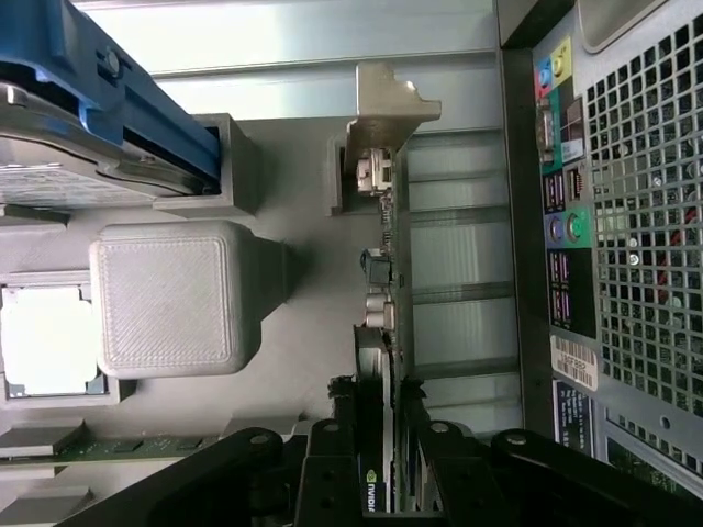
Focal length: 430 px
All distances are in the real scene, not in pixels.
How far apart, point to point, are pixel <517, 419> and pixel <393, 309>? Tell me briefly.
Around 0.126 meters, point to point.
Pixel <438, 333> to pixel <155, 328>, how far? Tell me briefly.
Straight line: 0.170 meters.
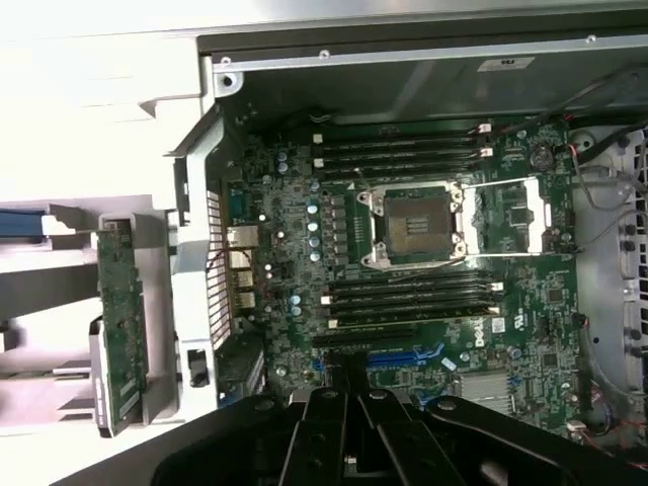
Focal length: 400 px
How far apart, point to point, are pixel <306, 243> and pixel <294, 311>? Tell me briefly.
Around 0.060 meters, point to point.
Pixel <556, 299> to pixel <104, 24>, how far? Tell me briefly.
Straight line: 0.389 meters.
